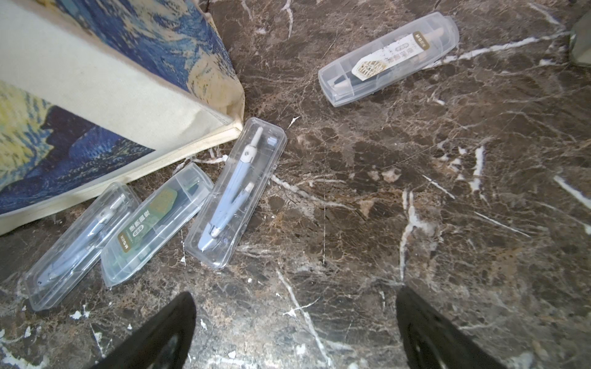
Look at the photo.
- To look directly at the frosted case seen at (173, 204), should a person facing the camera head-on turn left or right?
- right
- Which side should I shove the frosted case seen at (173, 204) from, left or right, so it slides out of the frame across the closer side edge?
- right
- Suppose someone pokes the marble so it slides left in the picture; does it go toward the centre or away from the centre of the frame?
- toward the centre
